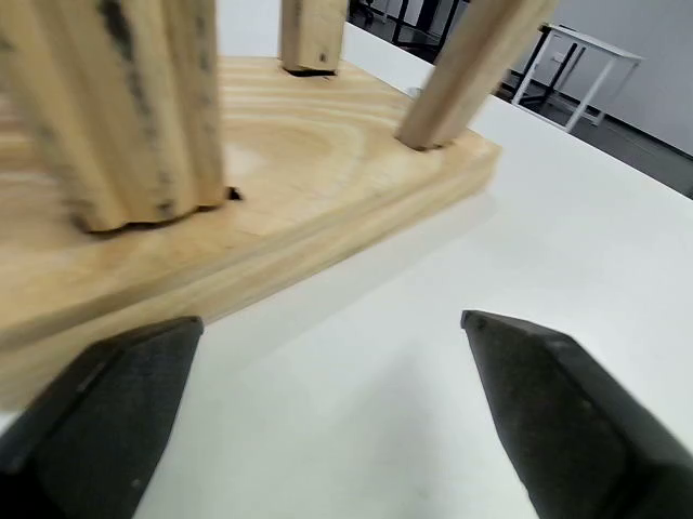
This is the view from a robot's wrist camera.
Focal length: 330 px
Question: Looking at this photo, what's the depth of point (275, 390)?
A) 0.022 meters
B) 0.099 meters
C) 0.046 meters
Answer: B)

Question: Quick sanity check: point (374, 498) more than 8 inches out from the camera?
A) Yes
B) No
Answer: B)

